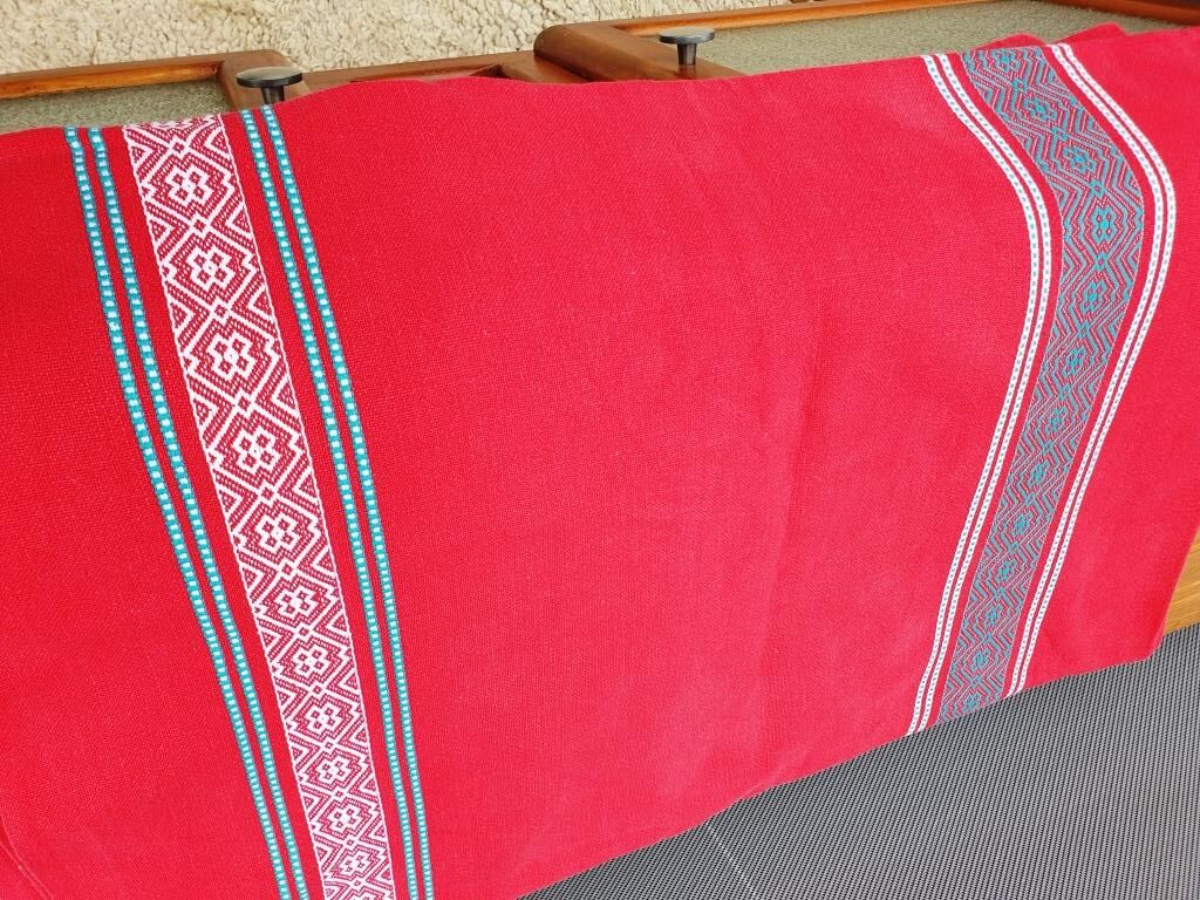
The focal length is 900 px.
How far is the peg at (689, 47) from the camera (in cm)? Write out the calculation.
Opposite edges: (658, 36), (714, 36)
Real size ≈ 3.3 cm
Size in the image = 714 − 658 = 56 px
Depth = focal length × real size / size in the image = 900 × 3.3 / 56 = 53.0 cm
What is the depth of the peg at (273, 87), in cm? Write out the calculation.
Opposite edges: (236, 82), (303, 76)
Real size ≈ 3.5 cm
Size in the image = √((303 − 236)² + (82 − 76)²) = 67 px
Depth = focal length × real size / size in the image = 900 × 3.5 / 67 = 47.0 cm
